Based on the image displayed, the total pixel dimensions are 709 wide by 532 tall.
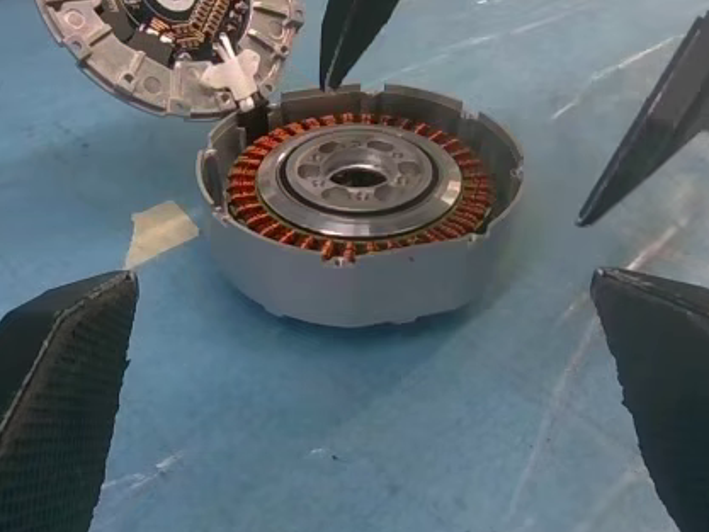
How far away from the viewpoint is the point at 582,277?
206 mm

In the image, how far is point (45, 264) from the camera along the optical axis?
20.8cm

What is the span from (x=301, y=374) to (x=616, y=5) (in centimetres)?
32.3

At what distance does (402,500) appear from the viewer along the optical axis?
14.8cm

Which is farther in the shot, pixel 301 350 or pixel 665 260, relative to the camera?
pixel 665 260

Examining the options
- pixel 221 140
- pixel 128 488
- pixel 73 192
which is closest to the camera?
pixel 128 488

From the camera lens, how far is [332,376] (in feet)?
0.57

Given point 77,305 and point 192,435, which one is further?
point 192,435

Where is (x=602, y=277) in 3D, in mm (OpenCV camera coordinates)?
(37, 2, 105)

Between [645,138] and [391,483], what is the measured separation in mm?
97

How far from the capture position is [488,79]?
313 millimetres

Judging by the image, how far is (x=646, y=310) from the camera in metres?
0.09

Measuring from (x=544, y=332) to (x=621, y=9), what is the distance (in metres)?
0.27

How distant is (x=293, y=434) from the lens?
0.525 feet

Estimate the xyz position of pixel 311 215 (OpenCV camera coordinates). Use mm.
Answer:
(-12, -14, 180)

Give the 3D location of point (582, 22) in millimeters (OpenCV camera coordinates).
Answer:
(124, -133, 369)

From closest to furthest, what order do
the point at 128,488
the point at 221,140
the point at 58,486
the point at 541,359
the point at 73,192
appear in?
the point at 58,486, the point at 128,488, the point at 541,359, the point at 221,140, the point at 73,192

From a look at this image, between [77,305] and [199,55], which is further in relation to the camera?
[199,55]

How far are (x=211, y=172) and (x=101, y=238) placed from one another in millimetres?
52

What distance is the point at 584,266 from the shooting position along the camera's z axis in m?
0.21

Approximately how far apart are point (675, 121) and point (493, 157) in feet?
0.20

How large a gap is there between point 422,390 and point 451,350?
0.053 feet

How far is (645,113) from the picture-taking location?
6.26 inches
